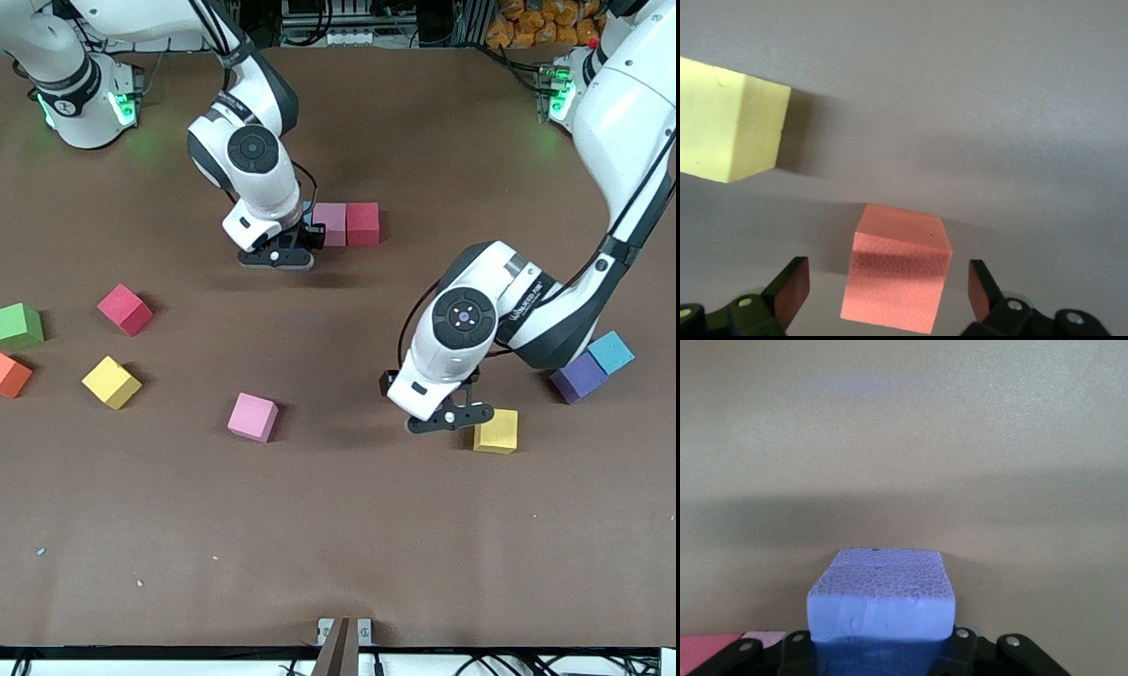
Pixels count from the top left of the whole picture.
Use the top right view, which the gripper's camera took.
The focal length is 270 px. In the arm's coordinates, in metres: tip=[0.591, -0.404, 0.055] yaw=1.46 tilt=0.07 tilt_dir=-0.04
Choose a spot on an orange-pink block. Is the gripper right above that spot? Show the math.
Orange-pink block: pixel (896, 273)
Spot straight below the gripper: (889, 273)
Offset right in the image ≈ 0.004 m
Offset up in the image ≈ 0.000 m
Image right, in the arm's axes = (cos(yaw), sin(yaw)) = (cos(1.46), sin(1.46)) = (0.111, 0.994)
Image up, in the arm's axes = (-sin(yaw), cos(yaw)) = (-0.994, 0.111)
Move = offset right × image right + offset up × image up = 0.004 × (0.111, 0.994) + 0.000 × (-0.994, 0.111) = (0.000, 0.004) m
Goal = tip + move = (0.591, -0.404) + (0.000, 0.004) = (0.591, -0.400) m
Length of the move = √(0.000² + 0.004²) = 0.004 m
Lined up (within 0.02 m)? 0.004 < 0.02, so yes
